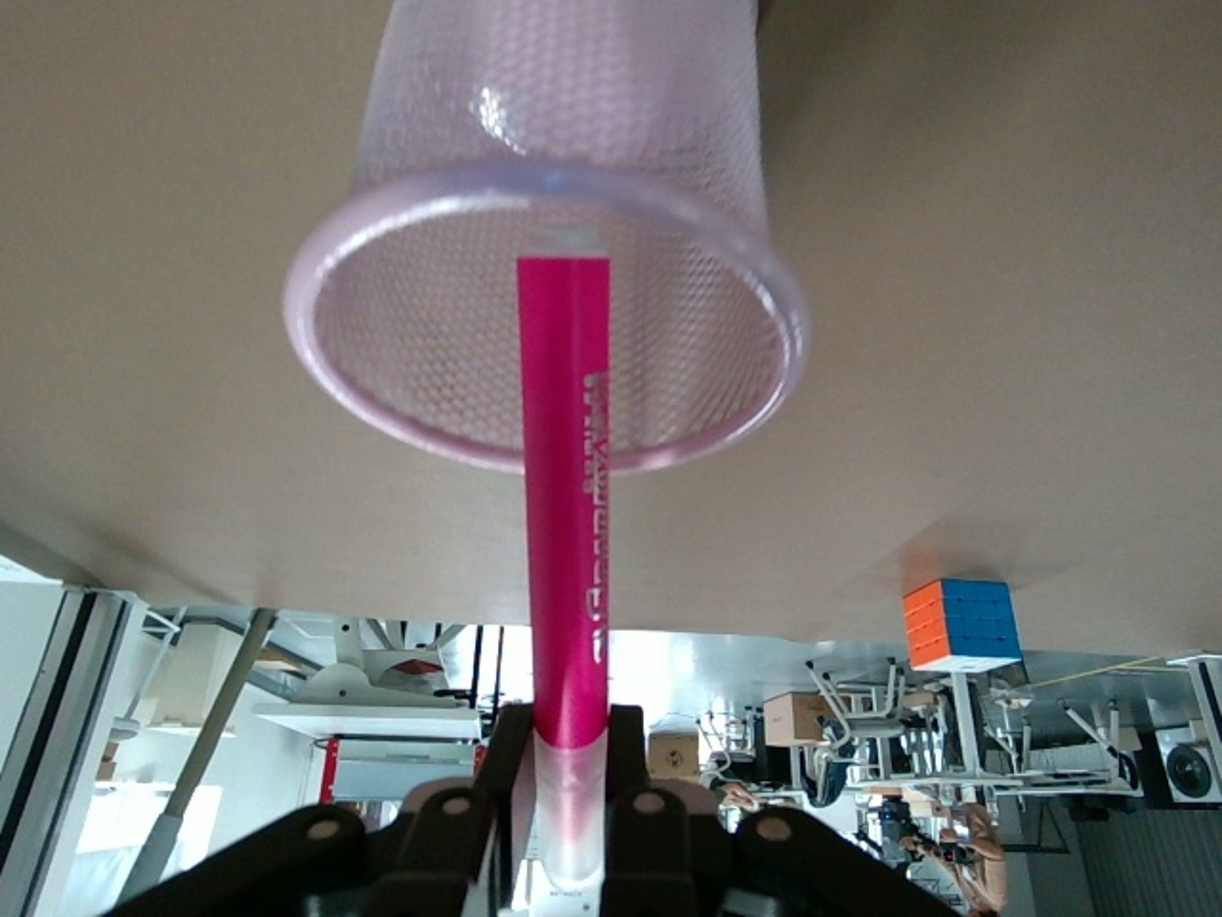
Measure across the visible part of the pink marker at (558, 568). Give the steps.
True span ≈ 1.3 cm
Opposite edges: (530, 570), (608, 567)
Span in pixels = √((608 − 530)² + (570 − 567)²) = 78 px
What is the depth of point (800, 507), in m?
0.437
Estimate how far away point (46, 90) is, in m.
0.189
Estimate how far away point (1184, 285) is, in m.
0.251
